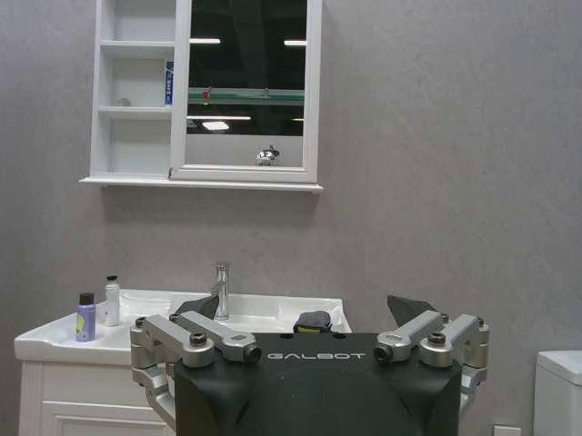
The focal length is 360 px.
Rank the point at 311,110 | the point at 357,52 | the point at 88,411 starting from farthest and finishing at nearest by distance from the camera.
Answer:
the point at 357,52
the point at 311,110
the point at 88,411

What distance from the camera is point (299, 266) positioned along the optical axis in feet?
4.048

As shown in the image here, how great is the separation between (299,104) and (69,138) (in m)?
0.837

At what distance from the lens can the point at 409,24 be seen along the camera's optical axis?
1.211 m

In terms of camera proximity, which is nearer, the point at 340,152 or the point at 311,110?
the point at 311,110

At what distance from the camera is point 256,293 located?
124.0 cm

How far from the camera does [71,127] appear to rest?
1.271 meters

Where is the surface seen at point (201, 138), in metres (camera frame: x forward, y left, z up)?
(1.178, 0.283, 0.273)

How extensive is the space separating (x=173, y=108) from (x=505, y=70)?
3.680ft

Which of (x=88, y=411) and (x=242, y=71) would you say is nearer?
(x=88, y=411)

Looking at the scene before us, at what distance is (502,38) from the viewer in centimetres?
119.6

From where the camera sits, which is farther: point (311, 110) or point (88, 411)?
point (311, 110)

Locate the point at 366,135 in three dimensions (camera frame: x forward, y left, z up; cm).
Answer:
(122.2, -27.5, 29.2)

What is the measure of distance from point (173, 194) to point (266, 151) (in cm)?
37.2

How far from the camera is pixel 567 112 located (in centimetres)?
118.7

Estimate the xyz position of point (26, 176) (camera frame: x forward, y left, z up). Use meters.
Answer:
(1.278, 0.944, 0.160)

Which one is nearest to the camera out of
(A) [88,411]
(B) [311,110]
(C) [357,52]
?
(A) [88,411]

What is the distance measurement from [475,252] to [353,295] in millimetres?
441

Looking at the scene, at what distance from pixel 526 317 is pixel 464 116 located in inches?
28.24

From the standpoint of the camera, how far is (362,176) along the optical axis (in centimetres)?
122.4

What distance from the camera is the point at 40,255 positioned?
1275 mm

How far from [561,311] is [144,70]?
1.659m

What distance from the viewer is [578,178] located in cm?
118.7
